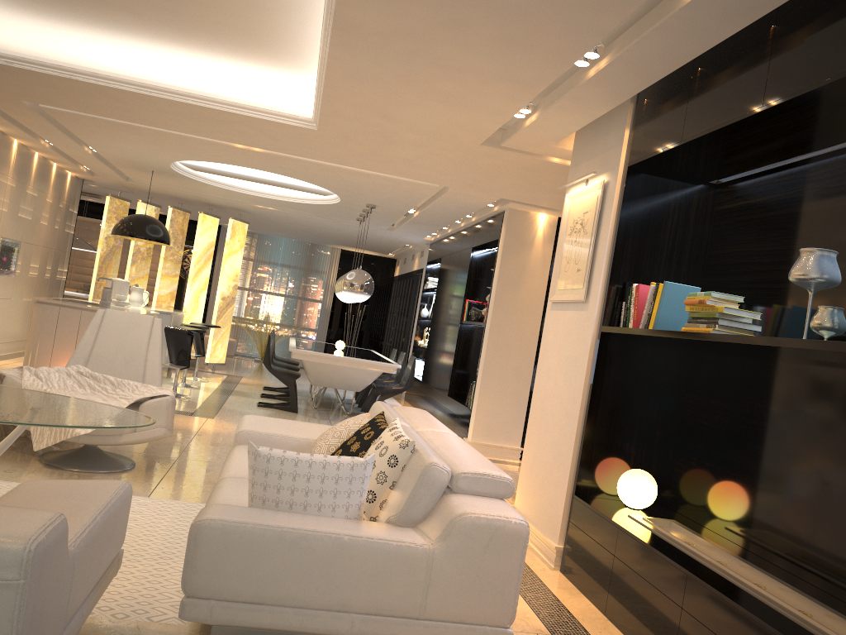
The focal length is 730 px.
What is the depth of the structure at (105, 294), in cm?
803.3
